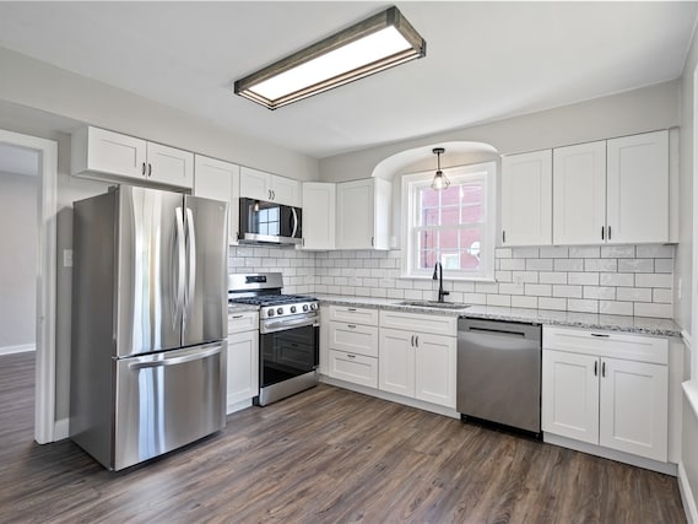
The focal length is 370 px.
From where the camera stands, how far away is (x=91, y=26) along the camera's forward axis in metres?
2.06

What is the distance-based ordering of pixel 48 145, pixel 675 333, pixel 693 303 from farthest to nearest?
pixel 48 145, pixel 675 333, pixel 693 303

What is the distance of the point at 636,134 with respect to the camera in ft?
8.60

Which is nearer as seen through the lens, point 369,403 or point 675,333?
point 675,333

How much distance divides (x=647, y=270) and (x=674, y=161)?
0.79 metres

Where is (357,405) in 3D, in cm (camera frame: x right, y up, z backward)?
(8, -133, -346)

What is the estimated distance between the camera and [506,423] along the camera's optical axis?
285 cm

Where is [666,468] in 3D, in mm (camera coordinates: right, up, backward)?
(1980, -1284, -2293)

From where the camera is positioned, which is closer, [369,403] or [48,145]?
[48,145]

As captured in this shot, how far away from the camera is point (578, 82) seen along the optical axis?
2.56 metres

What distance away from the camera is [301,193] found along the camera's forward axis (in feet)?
14.3

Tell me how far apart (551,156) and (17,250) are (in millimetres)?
6860

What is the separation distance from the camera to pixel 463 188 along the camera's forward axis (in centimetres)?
388

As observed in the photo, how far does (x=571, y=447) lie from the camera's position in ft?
8.61

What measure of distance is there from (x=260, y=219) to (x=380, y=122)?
1503 mm

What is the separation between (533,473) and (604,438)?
0.58 meters

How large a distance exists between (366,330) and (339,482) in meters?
1.60

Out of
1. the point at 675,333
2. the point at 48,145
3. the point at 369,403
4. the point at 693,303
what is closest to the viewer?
the point at 693,303

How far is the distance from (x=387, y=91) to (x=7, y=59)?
2.36m

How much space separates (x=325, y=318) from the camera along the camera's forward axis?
3982mm

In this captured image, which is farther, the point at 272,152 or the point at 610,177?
the point at 272,152

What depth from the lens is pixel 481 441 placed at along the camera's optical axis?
2757mm

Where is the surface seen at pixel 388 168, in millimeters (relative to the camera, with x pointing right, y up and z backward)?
(444, 1049, -4204)
